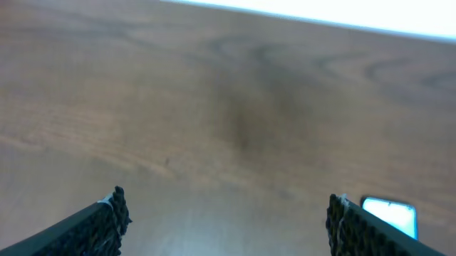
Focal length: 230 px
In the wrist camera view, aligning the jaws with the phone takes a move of 242 millimetres right and 184 millimetres down.
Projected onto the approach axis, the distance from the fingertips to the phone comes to 174 millimetres.
